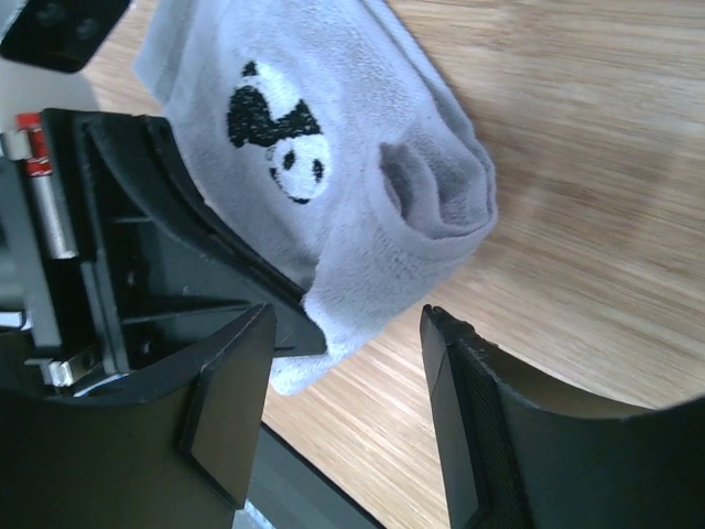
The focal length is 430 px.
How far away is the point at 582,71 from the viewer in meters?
0.125

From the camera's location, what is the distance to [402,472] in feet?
0.786

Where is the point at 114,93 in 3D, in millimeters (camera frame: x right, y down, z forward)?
(-177, -126, 315)

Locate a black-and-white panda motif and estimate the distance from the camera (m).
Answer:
(278, 132), 0.193 m

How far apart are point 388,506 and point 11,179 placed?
25.0 centimetres

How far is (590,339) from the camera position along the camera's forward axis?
0.489ft

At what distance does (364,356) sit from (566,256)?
11.9 centimetres

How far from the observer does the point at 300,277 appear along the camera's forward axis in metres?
0.210

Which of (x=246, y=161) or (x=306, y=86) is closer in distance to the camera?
(x=306, y=86)

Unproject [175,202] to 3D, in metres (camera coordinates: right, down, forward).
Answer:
(-0.072, -0.025, 0.172)

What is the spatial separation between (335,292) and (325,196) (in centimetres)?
4.9

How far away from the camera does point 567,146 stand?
134 mm

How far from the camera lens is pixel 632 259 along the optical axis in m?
0.133

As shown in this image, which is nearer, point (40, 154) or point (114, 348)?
point (40, 154)

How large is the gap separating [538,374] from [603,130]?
81 mm

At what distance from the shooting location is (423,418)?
0.706 feet

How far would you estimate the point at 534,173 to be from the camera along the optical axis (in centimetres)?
14.3

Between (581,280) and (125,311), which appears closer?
(581,280)
